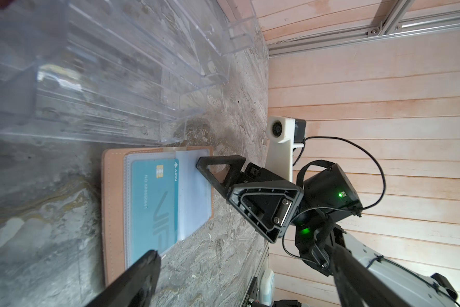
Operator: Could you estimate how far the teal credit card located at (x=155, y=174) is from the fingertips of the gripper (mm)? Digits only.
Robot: 112
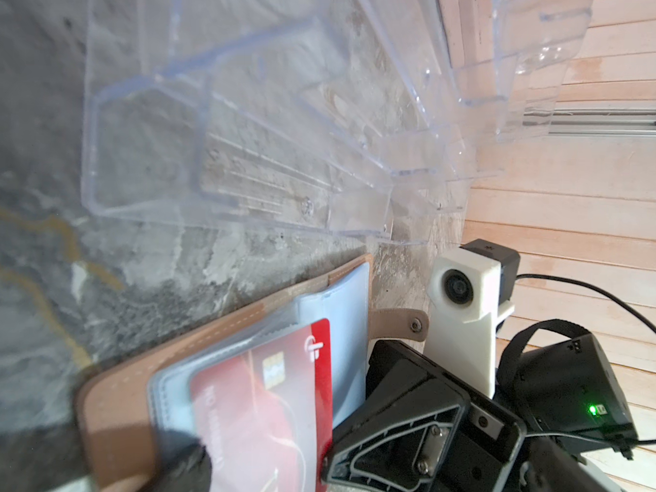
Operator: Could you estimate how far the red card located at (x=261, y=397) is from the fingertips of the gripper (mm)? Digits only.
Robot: 43
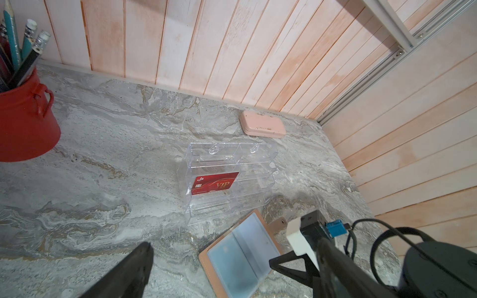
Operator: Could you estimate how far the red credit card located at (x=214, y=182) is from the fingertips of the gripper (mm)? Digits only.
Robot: 213
